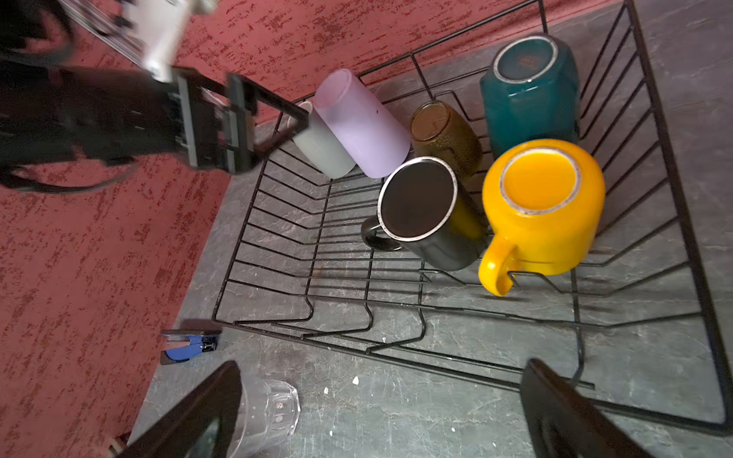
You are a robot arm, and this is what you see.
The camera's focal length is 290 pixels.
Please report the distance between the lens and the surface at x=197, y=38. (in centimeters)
58.8
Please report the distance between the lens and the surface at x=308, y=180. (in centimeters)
54.5
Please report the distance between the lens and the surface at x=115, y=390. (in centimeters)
64.4
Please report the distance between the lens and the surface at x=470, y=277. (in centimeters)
33.2
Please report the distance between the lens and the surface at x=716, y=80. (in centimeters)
25.8
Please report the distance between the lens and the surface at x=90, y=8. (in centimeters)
56.8
